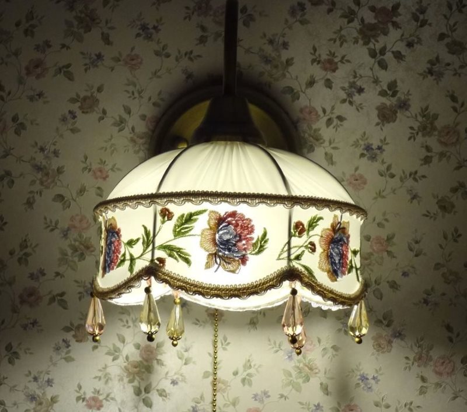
(1) Give me the range from the camera to the lampshade @ 231,229. Reply in plain English.
Solution: Approximately 90.7 centimetres.
(2) Give me the range from the camera to the spot at pixel 246,175. Reply in plain English.
Solution: Approximately 93.5 centimetres.
(3) Give me the range from the camera to the amber glass drop @ 292,316. Reply in plain English.
Solution: Approximately 89.3 centimetres.
(4) Give me the range from the camera to the gold braid trim @ 229,200. Reply in plain English.
Solution: Approximately 89.9 centimetres.
